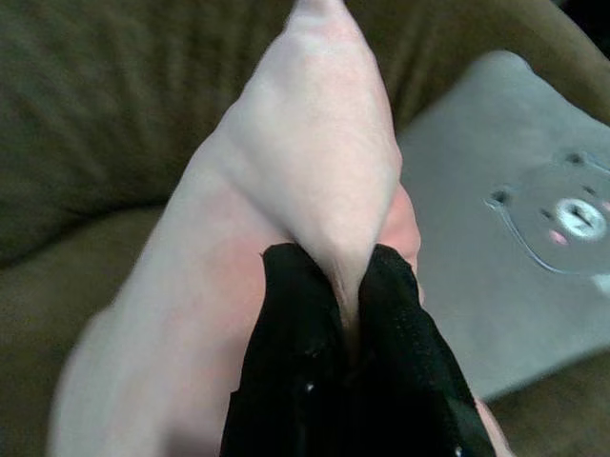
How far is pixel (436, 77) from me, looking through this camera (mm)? About 401 mm.
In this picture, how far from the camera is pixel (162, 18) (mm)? Roughly 386 mm from the viewpoint.
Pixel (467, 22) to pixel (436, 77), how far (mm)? Just about 59 mm.
